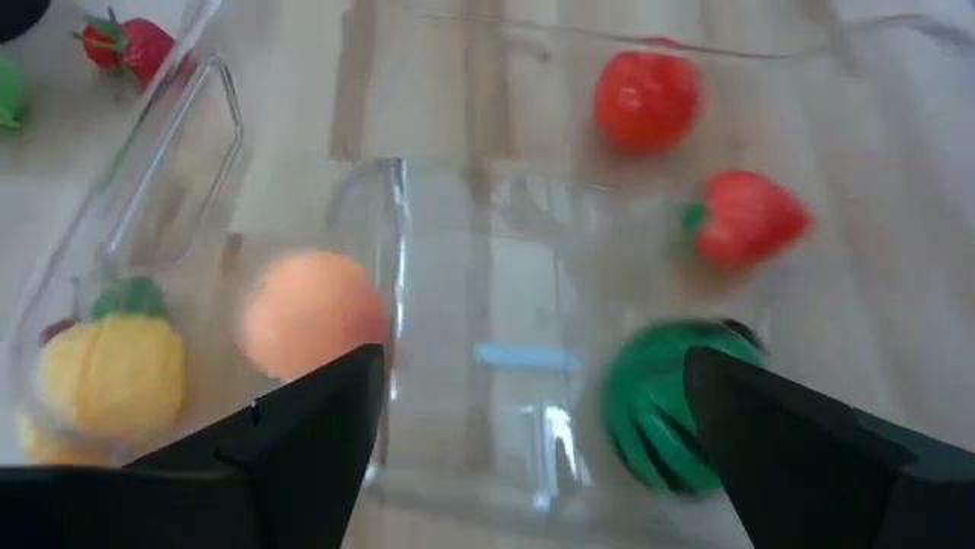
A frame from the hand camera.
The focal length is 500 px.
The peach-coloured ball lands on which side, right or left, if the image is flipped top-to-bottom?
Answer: left
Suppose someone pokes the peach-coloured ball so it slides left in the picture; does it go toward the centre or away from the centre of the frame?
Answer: away from the centre
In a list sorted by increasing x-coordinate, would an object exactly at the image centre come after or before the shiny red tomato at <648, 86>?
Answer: before
